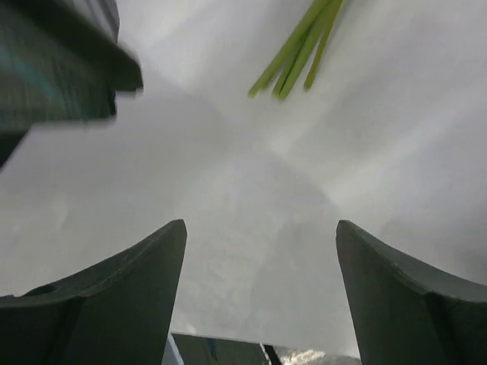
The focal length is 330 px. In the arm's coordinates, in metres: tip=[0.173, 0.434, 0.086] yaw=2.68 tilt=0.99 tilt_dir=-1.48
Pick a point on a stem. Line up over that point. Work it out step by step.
Stem: at (337, 2)
Where the gripper would land: (335, 208)
Error right in the image ≈ 0.003 m
Error up in the image ≈ 0.124 m
Image right, in the arm's axes = (cos(yaw), sin(yaw)) = (cos(2.68), sin(2.68)) = (-0.895, 0.445)
Image up, in the arm's axes = (-sin(yaw), cos(yaw)) = (-0.445, -0.895)
Move = error right × image right + error up × image up = 0.003 × (-0.895, 0.445) + 0.124 × (-0.445, -0.895) = (-0.058, -0.110) m
Target = tip + move = (0.173, 0.434) + (-0.058, -0.110) = (0.115, 0.324) m
Length of the move = √((-0.058)² + (-0.110)²) = 0.124 m
Lined up already (within 0.02 m)? 0.124 ≥ 0.02, so no
